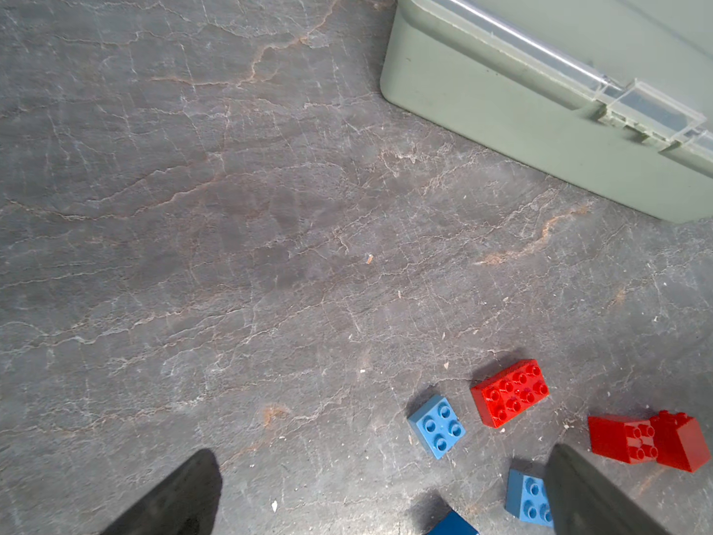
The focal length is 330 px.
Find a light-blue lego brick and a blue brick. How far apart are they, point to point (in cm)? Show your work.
Light-blue lego brick: at (527, 502), depth ≈ 27.0 cm
Blue brick: at (439, 430), depth ≈ 25.6 cm
Offset across the image ≈ 9.7 cm
Depth offset = 27.0 - 25.6 = 1.4 cm
Total distance = √(offset across the image² + depth offset²) = √(9.7² + 1.4²) = 9.8 cm
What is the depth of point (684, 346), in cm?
38.1
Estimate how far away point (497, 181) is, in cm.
34.5
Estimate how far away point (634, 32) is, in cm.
22.5
